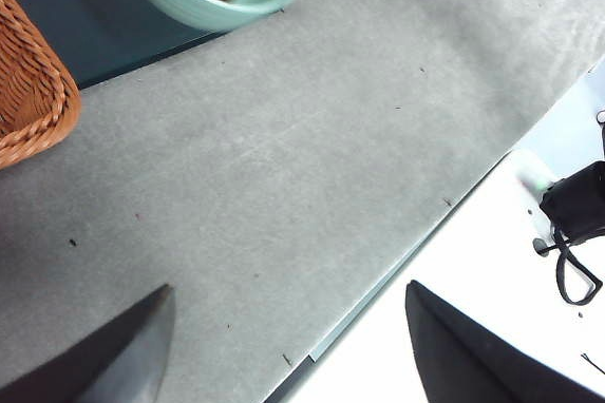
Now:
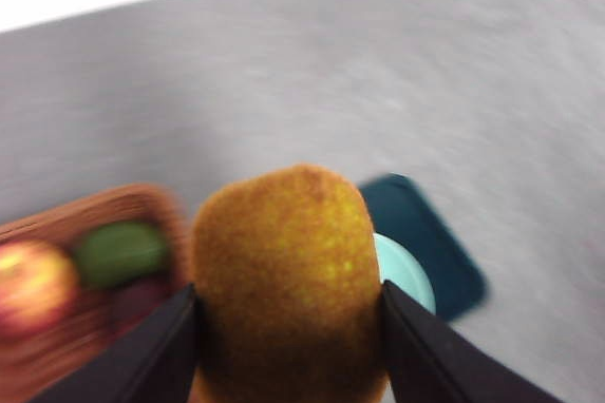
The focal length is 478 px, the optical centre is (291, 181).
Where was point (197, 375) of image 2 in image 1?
on the gripper
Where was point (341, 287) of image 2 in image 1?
moved
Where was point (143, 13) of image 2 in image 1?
out of view
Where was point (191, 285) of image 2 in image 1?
on the gripper
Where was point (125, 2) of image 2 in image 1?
out of view
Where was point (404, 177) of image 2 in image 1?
out of view
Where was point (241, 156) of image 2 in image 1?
out of view
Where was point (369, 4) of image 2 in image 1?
out of view
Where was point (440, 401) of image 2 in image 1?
on the gripper
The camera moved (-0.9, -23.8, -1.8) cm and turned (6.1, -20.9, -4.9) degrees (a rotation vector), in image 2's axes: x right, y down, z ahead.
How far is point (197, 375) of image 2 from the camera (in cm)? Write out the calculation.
In image 1: it moves with the camera, so can't triangulate
Depth by eye ≈ 11.5 cm
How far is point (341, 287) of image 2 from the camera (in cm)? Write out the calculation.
In image 1: it moved, so can't triangulate
Depth by eye ≈ 10.7 cm
